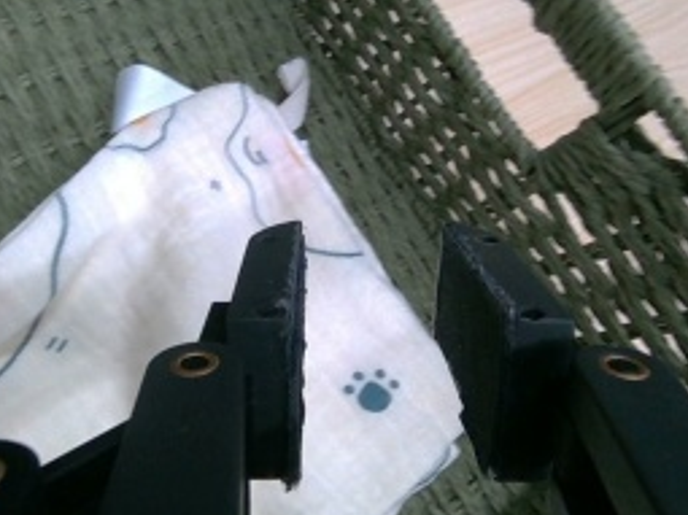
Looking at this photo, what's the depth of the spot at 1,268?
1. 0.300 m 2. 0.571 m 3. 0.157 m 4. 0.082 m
3
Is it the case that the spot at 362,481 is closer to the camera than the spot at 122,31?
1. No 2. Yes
2
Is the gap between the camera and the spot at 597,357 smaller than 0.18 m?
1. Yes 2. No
1
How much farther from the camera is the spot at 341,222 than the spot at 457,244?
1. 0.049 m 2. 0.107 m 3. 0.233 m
2
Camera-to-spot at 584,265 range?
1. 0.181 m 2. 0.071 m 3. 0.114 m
1
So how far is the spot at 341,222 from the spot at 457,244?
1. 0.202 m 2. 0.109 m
2
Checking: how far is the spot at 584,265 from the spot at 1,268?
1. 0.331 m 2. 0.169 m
2
